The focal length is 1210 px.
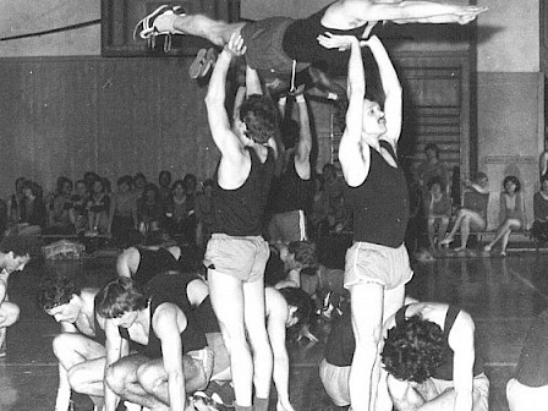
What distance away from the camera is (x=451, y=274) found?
12158mm

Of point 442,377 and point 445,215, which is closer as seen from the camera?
point 442,377

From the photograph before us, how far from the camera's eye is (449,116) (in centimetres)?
1612

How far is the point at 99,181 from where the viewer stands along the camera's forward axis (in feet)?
50.3

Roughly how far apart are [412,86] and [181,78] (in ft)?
10.2

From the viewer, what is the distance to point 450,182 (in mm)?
15636

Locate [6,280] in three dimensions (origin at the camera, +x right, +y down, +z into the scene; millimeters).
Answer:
(-1712, 482, 7790)

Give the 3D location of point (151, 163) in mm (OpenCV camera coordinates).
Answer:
(-1668, -573, 16483)

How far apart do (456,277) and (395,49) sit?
5167mm

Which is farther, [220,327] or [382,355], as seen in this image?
[220,327]

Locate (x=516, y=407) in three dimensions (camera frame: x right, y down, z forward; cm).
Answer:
(96, 80, 480)

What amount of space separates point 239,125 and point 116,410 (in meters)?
1.40

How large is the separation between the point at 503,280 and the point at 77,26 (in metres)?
7.14

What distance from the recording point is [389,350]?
14.6ft

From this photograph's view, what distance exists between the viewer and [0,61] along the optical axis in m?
16.5

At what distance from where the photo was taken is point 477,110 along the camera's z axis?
51.4 feet

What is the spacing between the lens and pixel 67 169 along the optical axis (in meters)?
16.4

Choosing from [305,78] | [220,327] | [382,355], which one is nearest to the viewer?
[382,355]

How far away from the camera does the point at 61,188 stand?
15.4 metres

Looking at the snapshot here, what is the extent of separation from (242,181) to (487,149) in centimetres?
1065

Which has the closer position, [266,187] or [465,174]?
[266,187]

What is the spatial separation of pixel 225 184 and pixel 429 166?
9.94 metres

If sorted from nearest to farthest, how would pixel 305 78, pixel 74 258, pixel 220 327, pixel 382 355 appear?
1. pixel 382 355
2. pixel 220 327
3. pixel 305 78
4. pixel 74 258
